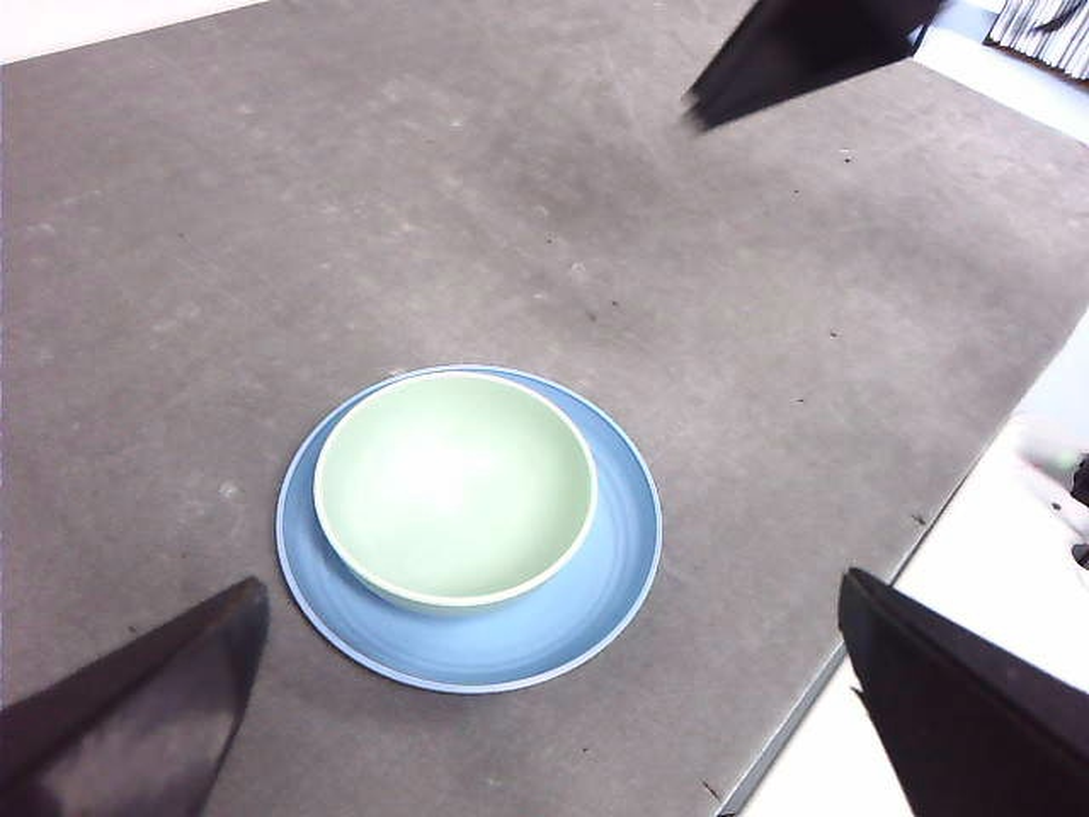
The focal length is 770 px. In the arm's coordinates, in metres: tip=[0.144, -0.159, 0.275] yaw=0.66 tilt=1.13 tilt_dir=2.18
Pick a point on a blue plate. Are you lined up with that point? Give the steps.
Blue plate: pixel (516, 645)
Going straight down, the gripper lands: below the image
Offset right in the image ~ 0.004 m
Offset up in the image ~ 0.117 m
Image right, in the arm's axes = (cos(yaw), sin(yaw)) = (cos(0.66), sin(0.66)) = (0.790, 0.613)
Image up, in the arm's axes = (-sin(yaw), cos(yaw)) = (-0.613, 0.790)
Move = offset right * image right + offset up * image up = 0.004 * (0.790, 0.613) + 0.117 * (-0.613, 0.790) = (-0.069, 0.095) m
Target = tip + move = (0.144, -0.159) + (-0.069, 0.095) = (0.075, -0.064) m
Length of the move = sqrt((-0.069)**2 + 0.095**2) = 0.117 m
Lined up (within 0.02 m)? 0.117 >= 0.02, so no
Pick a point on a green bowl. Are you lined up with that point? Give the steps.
Green bowl: pixel (455, 480)
Going straight down, the gripper lands: below the image
Offset right in the image ~ -0.035 m
Offset up in the image ~ 0.211 m
Image right, in the arm's axes = (cos(yaw), sin(yaw)) = (cos(0.66), sin(0.66)) = (0.790, 0.613)
Image up, in the arm's axes = (-sin(yaw), cos(yaw)) = (-0.613, 0.790)
Move = offset right * image right + offset up * image up = -0.035 * (0.790, 0.613) + 0.211 * (-0.613, 0.790) = (-0.157, 0.145) m
Target = tip + move = (0.144, -0.159) + (-0.157, 0.145) = (-0.013, -0.014) m
Length of the move = sqrt((-0.157)**2 + 0.145**2) = 0.214 m
Lined up (within 0.02 m)? 0.214 >= 0.02, so no
